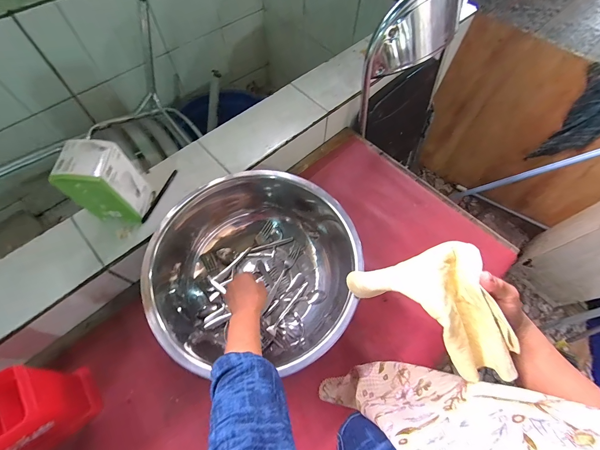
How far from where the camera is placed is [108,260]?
21.22 inches

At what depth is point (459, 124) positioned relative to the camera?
1418 millimetres

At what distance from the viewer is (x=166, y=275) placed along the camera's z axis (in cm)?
52.0

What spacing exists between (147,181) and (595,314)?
173.9 cm

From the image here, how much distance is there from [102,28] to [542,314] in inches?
86.54

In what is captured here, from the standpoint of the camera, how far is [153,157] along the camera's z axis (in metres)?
1.157

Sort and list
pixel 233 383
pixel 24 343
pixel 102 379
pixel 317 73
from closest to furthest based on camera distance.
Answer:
pixel 233 383
pixel 102 379
pixel 24 343
pixel 317 73

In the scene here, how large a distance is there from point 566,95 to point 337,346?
129.2cm

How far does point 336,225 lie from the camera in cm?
56.0

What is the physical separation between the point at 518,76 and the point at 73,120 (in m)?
1.877

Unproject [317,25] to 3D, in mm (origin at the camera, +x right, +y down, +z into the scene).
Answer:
(81, -905, 1283)

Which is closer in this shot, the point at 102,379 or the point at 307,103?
the point at 102,379

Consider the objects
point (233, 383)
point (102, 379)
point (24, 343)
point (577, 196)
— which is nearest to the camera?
point (233, 383)

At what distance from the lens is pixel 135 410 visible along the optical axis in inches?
20.07

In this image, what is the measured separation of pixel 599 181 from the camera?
3.651 feet

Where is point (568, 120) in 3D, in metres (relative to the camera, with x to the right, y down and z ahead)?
(1.085, -0.423, 1.143)

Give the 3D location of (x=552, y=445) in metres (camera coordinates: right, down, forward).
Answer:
(0.168, 0.147, 0.189)

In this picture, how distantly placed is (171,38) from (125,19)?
0.203m

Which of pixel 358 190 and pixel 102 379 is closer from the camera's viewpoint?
pixel 102 379

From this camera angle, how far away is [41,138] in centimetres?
122.0

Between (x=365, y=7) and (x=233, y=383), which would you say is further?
(x=365, y=7)

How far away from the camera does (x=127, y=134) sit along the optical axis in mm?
1166

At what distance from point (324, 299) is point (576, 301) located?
1339 mm
